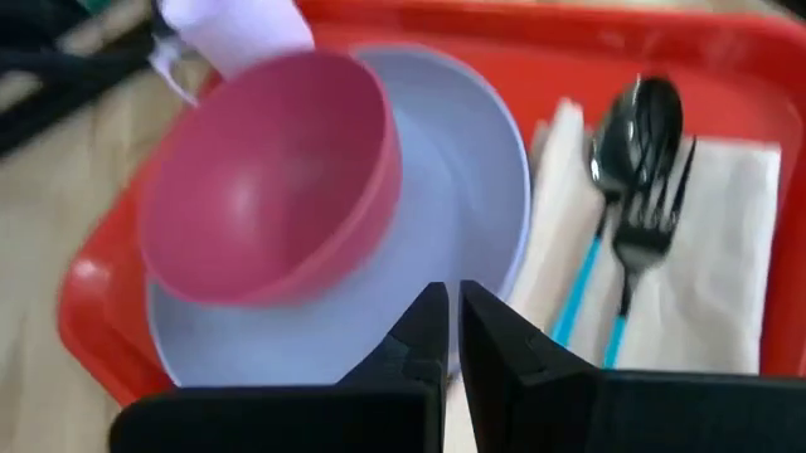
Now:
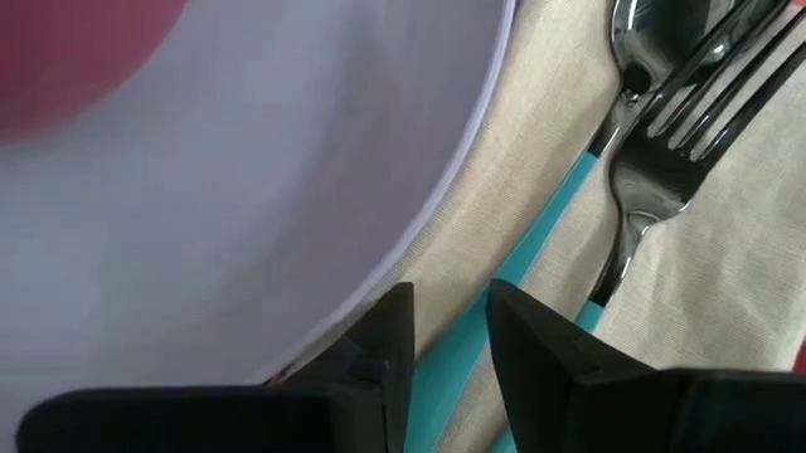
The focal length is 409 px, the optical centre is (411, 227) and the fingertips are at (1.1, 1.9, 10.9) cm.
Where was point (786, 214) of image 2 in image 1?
[728, 246]
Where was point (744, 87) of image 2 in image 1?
[669, 189]
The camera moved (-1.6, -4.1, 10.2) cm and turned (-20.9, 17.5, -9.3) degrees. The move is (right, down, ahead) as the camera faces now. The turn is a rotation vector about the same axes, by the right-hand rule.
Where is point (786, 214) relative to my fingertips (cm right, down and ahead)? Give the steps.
In image 1: (728, 246)
Lens distortion: small
With the camera's turn undone = (728, 246) rotated by (20.9, -17.5, 9.3) degrees = (573, 137)
Parallax in x = 573 − 786 = -213 px
Pixels from centre = 573 − 411 = 162 px
Depth = (focal length × move right − pixels from centre × move ahead) ÷ parallax = (409 × (-1.6) − 162 × 10.2) ÷ (-213) = (-654.4 − 1652.4) ÷ (-213) = -2306.8 ÷ (-213) = 10.8 cm
Right of the camera = (x − centre x) × depth ÷ focal length = (786 − 411) × 10.8 ÷ 409 = 9.9 cm
Down from the camera = (y − centre y) × depth ÷ focal length = (214 − 227) × 10.8 ÷ 409 = -0.3 cm
From the fingertips = (right, down, depth) − fingertips = (9.9, -0.3, 10.8) − (1.1, 1.9, 10.9) = (8.8, -2.2, -0.1) cm
Would closing now pinch that exact spot? no
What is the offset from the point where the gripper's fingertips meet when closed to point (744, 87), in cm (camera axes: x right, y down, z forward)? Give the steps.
In image 1: (669, 189)
Lens distortion: small
With the camera's turn undone = (669, 189) rotated by (20.9, -17.5, 9.3) degrees = (546, 75)
Parallax in x = 546 − 744 = -198 px
Pixels from centre = 546 − 411 = 135 px
Depth = (focal length × move right − pixels from centre × move ahead) ÷ parallax = (409 × (-1.6) − 135 × 10.2) ÷ (-198) = (-654.4 − 1377) ÷ (-198) = -2031.4 ÷ (-198) = 10.3 cm
Right of the camera = (x − centre x) × depth ÷ focal length = (744 − 411) × 10.3 ÷ 409 = 8.4 cm
Down from the camera = (y − centre y) × depth ÷ focal length = (87 − 227) × 10.3 ÷ 409 = -3.5 cm
From the fingertips = (right, down, depth) − fingertips = (8.4, -3.5, 10.3) − (1.1, 1.9, 10.9) = (7.3, -5.4, -0.6) cm
Would closing now pinch that exact spot? no
